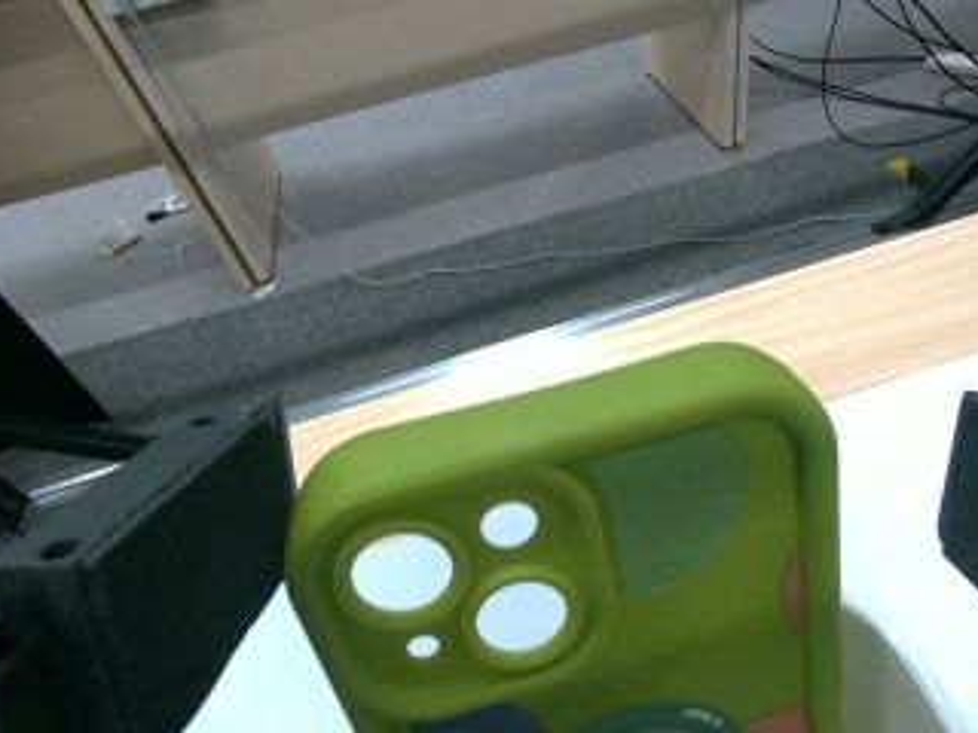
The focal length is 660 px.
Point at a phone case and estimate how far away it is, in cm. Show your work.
Location: (591, 551)
Edge pixels: (288, 537), (835, 537)
Apparent span = 835 − 288 = 547 px
Real span ≈ 6.9 cm
Depth = focal length × real span / apparent span = 660 × 6.9 / 547 = 8.3 cm
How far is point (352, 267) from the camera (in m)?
1.568
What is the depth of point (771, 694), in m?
0.103
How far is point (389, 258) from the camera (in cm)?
157.7
